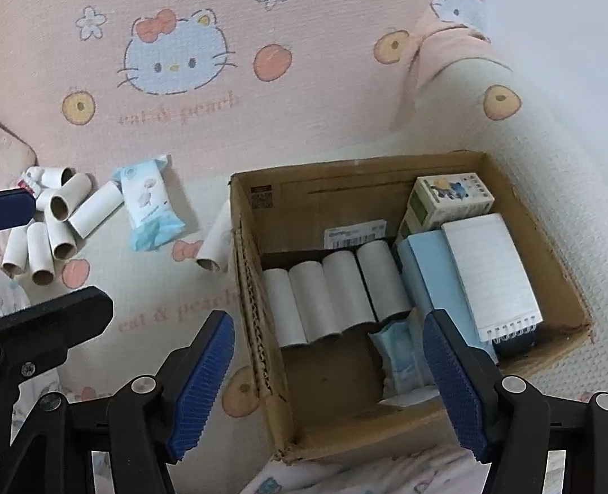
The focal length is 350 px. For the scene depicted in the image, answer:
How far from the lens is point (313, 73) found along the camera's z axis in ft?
1.840

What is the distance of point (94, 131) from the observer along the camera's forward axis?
1.646 feet

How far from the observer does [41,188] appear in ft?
1.560

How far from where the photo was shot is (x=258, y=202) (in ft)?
1.182

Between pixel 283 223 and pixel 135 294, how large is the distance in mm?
243

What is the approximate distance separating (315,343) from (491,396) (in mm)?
369

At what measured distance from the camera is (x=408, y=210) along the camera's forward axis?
398 mm

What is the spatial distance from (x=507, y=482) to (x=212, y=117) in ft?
2.039

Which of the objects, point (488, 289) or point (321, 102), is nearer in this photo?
point (488, 289)

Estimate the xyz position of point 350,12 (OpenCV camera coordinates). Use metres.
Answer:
(0.074, -0.396, 0.490)

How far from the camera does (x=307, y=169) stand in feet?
1.140

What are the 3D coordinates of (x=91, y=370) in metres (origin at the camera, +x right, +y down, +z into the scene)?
(-0.285, 0.170, 0.383)

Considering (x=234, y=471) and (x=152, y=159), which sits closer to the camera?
(x=234, y=471)

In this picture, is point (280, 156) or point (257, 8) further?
point (280, 156)

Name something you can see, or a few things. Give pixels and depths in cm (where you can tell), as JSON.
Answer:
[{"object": "white spiral notebook", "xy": [491, 270], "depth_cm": 31.6}, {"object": "open cardboard box", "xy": [263, 350]}, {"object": "cream armrest", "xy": [578, 203], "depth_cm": 27.2}, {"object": "blue carton", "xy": [431, 276], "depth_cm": 33.0}, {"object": "blue tissue pack", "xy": [401, 353], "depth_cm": 36.2}, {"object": "pink backrest", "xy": [211, 11], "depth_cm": 44.4}]

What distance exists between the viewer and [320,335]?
39.6 cm

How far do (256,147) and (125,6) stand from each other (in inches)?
13.67

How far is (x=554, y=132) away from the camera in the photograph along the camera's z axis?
0.313 m
